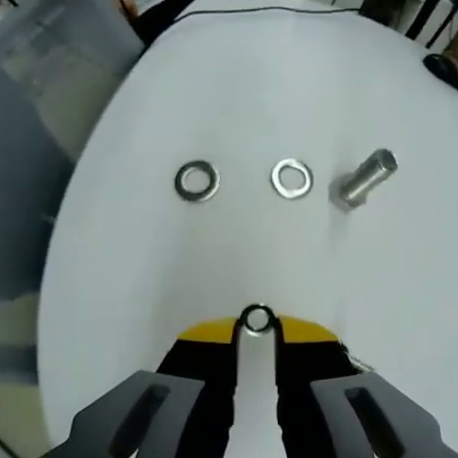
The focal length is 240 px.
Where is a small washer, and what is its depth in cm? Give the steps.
Position in the image: (290, 162)
Edge pixels: (271, 179), (312, 179)
Size in pixels = 312 - 271 = 41 px
Real size ≈ 3.4 cm
Distance from the camera = focal length · real size / size in pixels = 240 · 3.4 / 41 = 19.9 cm
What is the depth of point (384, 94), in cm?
23.6
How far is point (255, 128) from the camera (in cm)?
20.5
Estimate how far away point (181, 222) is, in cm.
17.8
